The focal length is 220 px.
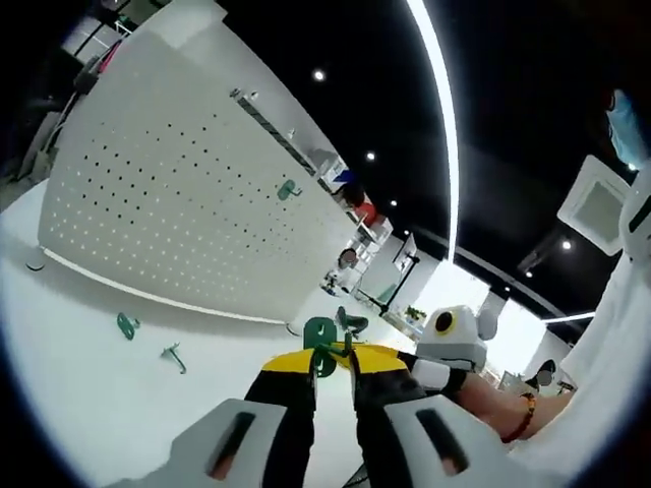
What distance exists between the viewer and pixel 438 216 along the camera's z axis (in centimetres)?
406.5

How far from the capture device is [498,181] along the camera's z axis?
215.8cm

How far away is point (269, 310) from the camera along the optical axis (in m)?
0.548

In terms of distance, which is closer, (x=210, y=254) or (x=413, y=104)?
(x=210, y=254)

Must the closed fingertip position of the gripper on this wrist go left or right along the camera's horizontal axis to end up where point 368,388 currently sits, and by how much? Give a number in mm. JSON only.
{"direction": "right", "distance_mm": 16}

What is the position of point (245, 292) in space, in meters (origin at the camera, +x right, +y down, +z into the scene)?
(-0.194, 0.099, 0.460)

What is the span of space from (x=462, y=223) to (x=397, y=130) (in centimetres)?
223.9

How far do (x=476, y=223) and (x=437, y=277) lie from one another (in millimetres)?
2377

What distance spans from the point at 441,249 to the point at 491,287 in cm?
182.2

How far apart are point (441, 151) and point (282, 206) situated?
2970mm

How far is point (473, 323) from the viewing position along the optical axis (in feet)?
0.557

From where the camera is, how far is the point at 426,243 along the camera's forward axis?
215.13 inches

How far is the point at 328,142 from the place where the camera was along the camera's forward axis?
3.403 metres

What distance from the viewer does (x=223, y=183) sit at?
1.038ft

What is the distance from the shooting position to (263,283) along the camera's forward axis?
1.607ft

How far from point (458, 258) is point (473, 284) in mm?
837

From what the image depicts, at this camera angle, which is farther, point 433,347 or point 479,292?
point 479,292

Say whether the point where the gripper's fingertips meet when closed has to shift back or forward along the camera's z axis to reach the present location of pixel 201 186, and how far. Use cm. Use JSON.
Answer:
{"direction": "forward", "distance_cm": 16.7}

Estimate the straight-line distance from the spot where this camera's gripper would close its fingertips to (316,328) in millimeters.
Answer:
7

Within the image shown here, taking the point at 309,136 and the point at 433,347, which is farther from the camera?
the point at 309,136

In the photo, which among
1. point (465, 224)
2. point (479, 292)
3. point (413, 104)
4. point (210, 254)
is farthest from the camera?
point (479, 292)

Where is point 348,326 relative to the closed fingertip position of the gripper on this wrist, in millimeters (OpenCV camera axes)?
(88, 318, 845)

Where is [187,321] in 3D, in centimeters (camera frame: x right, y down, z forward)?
(-27.1, 13.9, 32.7)

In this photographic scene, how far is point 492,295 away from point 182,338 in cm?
631.9

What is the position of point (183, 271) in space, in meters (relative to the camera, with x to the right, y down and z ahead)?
(-0.270, 0.043, 0.329)

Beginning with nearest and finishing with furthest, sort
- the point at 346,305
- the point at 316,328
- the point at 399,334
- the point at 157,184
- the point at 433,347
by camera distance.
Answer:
the point at 316,328
the point at 433,347
the point at 157,184
the point at 346,305
the point at 399,334

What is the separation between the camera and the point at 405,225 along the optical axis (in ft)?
17.471
